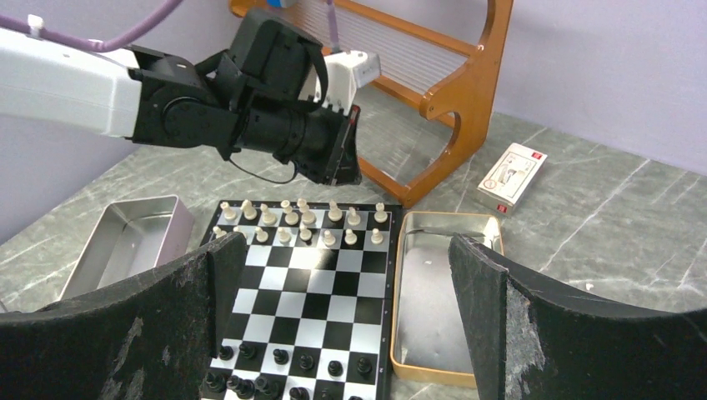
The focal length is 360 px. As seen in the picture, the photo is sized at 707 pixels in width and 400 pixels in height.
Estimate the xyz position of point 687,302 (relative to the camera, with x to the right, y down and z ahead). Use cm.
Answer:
(36.7, 11.7, 40.2)

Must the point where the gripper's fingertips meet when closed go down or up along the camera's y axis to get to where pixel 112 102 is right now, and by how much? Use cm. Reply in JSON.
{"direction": "up", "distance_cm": 8.6}

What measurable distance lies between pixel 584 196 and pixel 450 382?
32.5 centimetres

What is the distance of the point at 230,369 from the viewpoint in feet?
1.30

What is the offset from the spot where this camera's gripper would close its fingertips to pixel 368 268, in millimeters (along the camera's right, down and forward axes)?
(17, 70, 307)

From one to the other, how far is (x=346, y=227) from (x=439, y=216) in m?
0.13

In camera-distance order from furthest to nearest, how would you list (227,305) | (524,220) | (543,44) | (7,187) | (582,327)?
(7,187) → (543,44) → (524,220) → (227,305) → (582,327)

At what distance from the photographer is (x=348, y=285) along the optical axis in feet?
1.46

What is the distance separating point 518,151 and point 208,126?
0.42 meters

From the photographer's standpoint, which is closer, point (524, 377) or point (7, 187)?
point (524, 377)

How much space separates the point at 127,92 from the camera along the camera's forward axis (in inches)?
10.06

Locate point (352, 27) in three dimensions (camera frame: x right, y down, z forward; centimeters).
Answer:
(-1.3, -27.4, 57.9)

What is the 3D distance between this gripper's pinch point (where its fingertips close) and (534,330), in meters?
0.09

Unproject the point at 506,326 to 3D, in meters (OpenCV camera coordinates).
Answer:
(0.037, 0.032, 0.091)

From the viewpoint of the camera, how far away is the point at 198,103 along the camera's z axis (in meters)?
0.29

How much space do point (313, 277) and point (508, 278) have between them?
387mm

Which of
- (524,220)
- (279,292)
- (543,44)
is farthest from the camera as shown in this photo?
(543,44)

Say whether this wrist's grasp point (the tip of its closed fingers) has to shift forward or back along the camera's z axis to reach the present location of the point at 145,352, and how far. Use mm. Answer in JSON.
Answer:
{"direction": "back", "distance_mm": 68}

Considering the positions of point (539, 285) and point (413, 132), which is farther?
point (413, 132)

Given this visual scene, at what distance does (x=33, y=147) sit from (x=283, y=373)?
55.3cm

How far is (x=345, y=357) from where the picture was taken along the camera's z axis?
0.39 metres

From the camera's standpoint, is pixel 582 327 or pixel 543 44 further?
pixel 543 44

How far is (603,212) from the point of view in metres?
0.48

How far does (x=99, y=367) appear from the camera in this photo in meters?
0.07

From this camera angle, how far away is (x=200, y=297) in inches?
4.27

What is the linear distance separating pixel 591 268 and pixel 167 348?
1.589 feet

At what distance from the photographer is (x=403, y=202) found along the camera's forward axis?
1.677 ft
